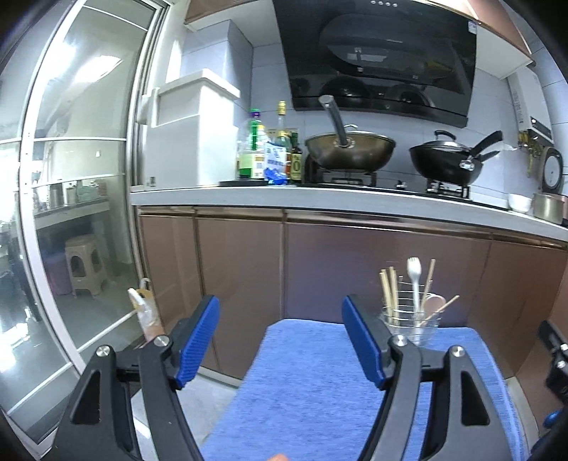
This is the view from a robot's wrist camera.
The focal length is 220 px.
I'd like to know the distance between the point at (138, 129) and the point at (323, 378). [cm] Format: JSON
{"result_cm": 111.4}
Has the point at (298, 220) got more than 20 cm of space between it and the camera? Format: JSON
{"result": true}
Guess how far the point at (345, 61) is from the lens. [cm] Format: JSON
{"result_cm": 64.0}
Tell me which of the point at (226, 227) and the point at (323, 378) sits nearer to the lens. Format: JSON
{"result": "point at (323, 378)"}
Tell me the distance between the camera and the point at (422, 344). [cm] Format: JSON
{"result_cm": 36.2}
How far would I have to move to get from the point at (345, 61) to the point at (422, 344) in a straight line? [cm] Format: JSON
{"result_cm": 99.3}
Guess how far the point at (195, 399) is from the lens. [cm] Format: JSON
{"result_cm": 67.2}
